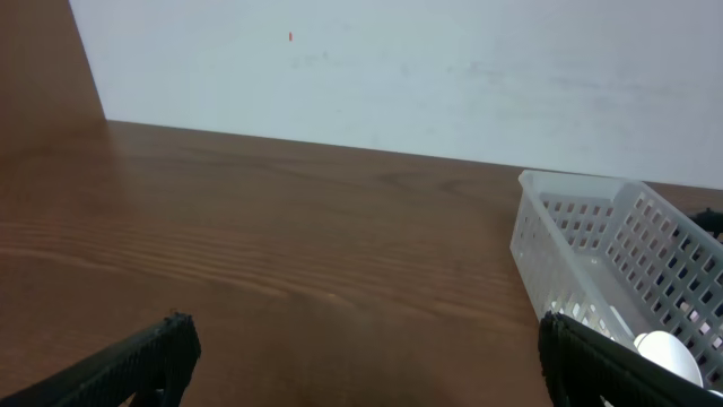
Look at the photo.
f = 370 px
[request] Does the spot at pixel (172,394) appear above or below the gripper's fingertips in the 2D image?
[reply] below
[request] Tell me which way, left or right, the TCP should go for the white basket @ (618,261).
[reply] right
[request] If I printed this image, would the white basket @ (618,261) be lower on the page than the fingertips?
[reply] no
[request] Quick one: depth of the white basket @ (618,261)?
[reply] ~15.1 in
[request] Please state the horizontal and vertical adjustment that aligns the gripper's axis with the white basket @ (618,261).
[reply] 10.5 in to the right and 5.9 in down
